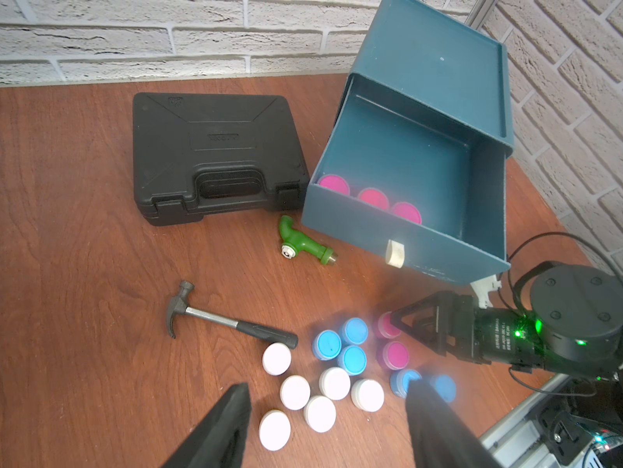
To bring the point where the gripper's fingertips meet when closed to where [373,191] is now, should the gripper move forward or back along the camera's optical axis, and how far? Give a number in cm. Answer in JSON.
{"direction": "forward", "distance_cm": 18.6}

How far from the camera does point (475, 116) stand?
0.266 metres

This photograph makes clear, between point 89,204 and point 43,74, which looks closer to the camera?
point 89,204

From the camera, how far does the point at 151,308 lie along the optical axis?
1.156 ft

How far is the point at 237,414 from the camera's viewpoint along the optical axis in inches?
3.16

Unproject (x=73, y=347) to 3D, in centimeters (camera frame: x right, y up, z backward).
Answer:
(-27.5, -12.4, -32.2)

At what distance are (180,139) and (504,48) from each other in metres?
0.460

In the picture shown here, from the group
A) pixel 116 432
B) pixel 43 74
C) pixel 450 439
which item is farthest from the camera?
pixel 43 74

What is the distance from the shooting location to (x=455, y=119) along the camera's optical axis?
256 millimetres

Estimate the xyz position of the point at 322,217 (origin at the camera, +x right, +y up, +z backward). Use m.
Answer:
(0.011, 0.014, -0.243)

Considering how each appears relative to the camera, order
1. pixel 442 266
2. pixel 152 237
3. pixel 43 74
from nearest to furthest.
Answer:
pixel 442 266 < pixel 152 237 < pixel 43 74

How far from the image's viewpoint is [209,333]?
13.77 inches

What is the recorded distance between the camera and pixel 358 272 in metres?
0.418

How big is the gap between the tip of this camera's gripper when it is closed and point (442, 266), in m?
0.175

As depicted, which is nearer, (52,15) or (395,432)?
(395,432)

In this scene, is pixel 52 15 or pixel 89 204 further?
pixel 52 15

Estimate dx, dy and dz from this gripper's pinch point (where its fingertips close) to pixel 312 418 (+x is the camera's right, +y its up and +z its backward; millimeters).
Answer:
(-6, -147, -206)

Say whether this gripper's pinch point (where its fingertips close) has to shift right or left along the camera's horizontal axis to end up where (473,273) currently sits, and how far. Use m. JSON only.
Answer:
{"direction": "right", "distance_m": 0.138}

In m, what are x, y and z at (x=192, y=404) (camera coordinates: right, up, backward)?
(-0.138, -0.187, -0.314)

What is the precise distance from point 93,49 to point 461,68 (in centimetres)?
57.6

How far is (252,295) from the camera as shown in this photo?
37.8 cm

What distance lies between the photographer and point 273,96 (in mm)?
459

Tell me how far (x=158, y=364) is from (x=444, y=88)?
44.2 centimetres

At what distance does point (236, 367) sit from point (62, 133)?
0.432 meters

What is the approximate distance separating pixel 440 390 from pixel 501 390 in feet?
0.423

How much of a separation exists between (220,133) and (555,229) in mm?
702

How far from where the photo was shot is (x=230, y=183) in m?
0.401
